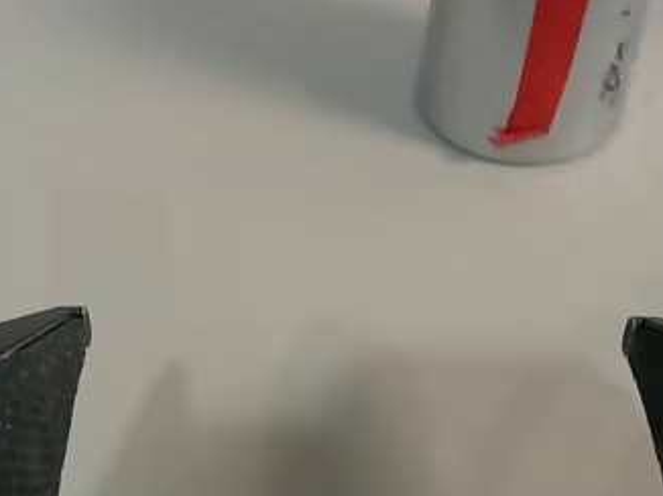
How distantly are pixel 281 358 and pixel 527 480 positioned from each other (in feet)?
0.154

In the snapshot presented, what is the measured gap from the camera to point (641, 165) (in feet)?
0.559

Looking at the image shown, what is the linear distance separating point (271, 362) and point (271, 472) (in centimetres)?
2.2

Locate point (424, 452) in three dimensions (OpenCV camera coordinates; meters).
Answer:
(0.015, 0.033, 0.127)

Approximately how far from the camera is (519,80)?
0.173m

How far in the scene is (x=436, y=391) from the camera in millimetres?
135

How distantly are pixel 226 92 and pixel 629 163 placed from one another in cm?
9.6

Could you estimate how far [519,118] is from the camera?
0.176 metres

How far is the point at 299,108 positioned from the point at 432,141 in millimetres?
34

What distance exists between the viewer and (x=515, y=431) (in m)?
0.127

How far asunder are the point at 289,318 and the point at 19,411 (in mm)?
75

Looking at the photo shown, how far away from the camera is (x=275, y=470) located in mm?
127

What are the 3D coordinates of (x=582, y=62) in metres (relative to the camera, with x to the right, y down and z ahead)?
(0.052, -0.039, 0.170)

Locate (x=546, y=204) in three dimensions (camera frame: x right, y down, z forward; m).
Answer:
(0.043, -0.009, 0.165)

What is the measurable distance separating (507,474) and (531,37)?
0.297 ft

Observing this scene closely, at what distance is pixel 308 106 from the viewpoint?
19.6 centimetres

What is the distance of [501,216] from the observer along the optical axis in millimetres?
164

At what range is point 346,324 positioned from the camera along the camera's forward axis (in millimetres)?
147
